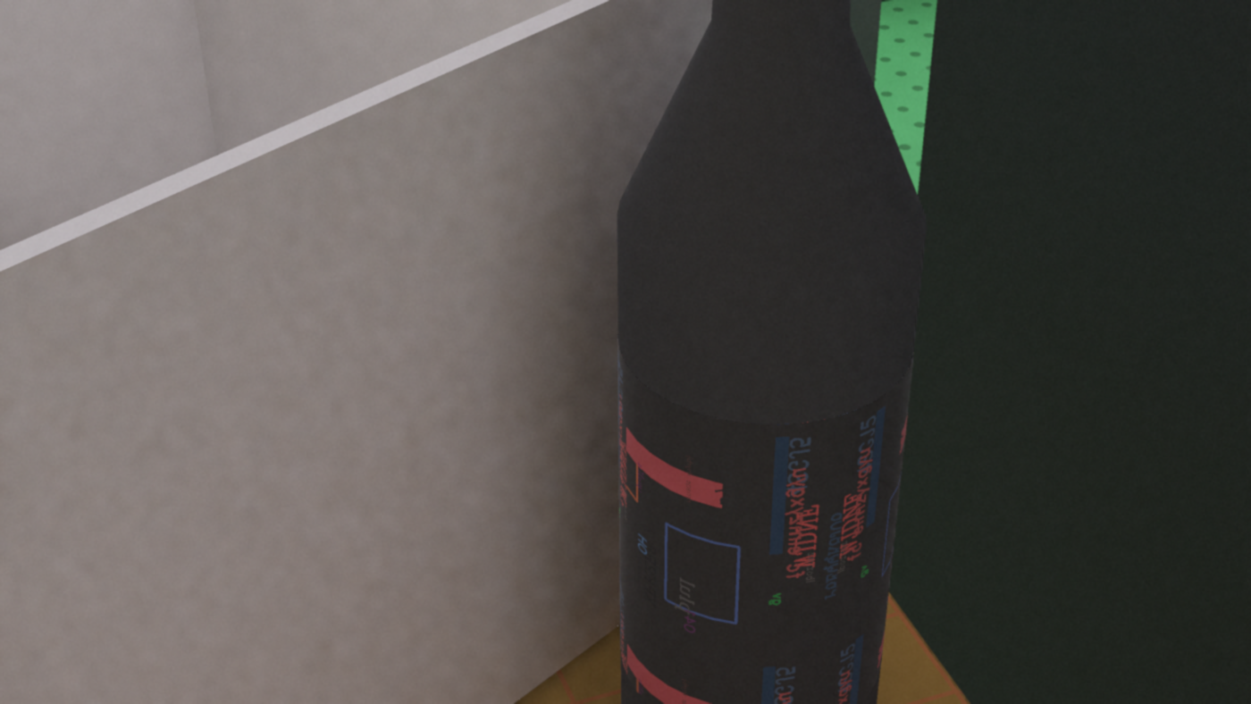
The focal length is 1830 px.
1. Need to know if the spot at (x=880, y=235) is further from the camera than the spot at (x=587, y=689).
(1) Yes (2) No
2
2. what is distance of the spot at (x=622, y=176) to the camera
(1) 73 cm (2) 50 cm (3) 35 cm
2
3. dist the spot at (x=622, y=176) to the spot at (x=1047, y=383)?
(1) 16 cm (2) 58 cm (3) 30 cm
2
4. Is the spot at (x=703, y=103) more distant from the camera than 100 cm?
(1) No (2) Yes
1
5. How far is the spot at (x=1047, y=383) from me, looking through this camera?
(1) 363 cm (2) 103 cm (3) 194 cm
2
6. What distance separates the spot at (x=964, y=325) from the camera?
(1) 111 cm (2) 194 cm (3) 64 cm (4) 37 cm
1
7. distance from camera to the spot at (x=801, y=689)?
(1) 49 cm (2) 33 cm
1
